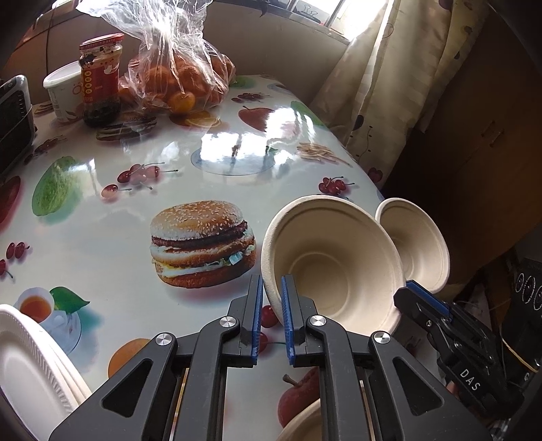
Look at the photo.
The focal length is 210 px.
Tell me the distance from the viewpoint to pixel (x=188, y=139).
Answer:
9.3 inches
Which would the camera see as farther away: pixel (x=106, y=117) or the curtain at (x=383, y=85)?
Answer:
the curtain at (x=383, y=85)
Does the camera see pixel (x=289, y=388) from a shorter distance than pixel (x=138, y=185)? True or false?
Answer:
true
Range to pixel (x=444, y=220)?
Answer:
25.7 inches
